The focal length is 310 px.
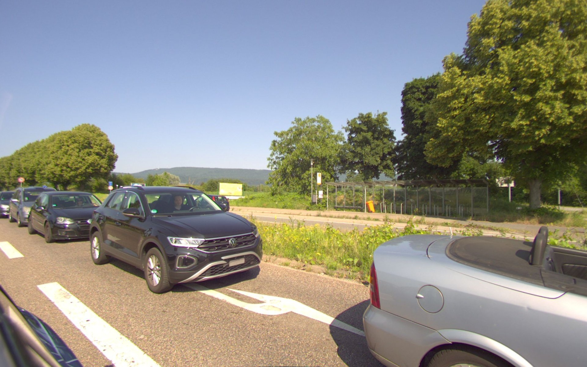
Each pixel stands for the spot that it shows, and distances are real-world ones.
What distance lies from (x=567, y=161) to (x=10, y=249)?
2578 cm

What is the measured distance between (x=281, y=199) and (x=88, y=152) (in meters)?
56.8

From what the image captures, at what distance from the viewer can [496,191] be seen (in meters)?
33.5

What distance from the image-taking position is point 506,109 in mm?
16115

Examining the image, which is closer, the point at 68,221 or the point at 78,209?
the point at 68,221

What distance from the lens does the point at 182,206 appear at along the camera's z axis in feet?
20.8

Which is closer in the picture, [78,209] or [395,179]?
[78,209]

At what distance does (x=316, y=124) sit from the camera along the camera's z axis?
3506 cm

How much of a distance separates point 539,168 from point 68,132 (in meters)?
85.4

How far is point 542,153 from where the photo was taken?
60.7ft

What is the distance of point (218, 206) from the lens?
593cm

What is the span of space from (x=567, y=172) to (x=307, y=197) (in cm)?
2067

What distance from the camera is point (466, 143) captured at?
68.4 feet

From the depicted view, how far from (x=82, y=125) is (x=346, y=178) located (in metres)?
69.3

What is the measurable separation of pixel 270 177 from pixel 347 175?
926 cm

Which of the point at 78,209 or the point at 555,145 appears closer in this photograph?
the point at 78,209

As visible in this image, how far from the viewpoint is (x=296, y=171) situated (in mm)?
34961

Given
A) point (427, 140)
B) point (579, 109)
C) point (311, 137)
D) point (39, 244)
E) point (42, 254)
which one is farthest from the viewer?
point (311, 137)

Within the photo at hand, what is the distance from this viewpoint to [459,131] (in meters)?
18.4

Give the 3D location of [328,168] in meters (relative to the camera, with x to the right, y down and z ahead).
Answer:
(4.44, -1.49, 34.43)

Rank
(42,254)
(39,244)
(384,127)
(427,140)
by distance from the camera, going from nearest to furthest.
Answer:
(42,254), (39,244), (427,140), (384,127)

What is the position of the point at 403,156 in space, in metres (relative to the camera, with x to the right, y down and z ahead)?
(11.96, -2.64, 31.91)

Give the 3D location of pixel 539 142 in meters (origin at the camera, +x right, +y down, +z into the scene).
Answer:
(14.22, -2.21, 17.33)
